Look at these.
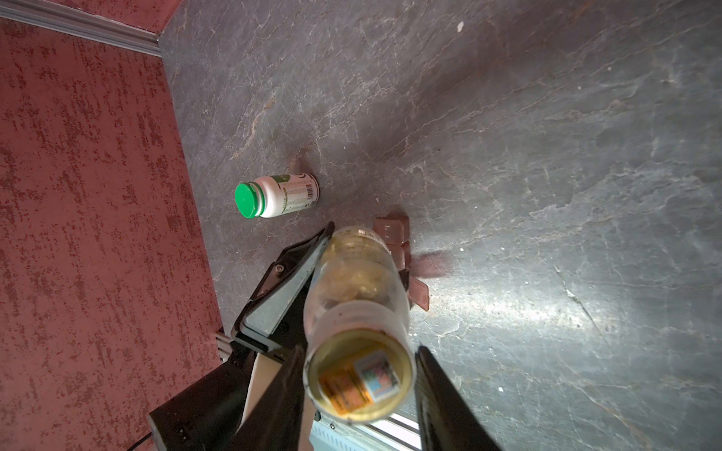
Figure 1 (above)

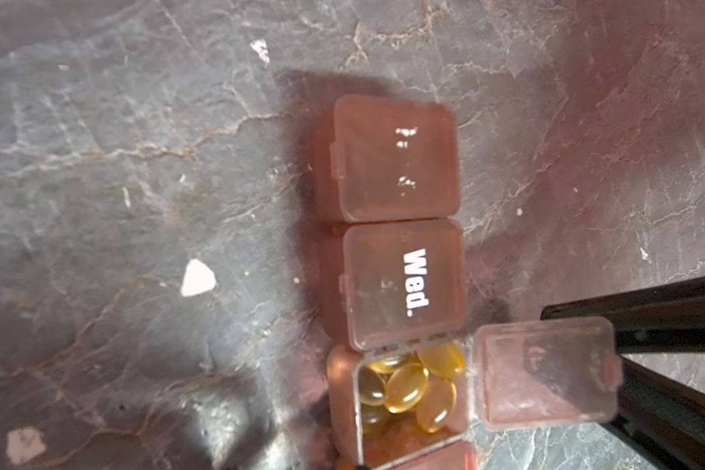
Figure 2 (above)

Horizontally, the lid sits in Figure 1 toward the left.
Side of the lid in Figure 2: right.
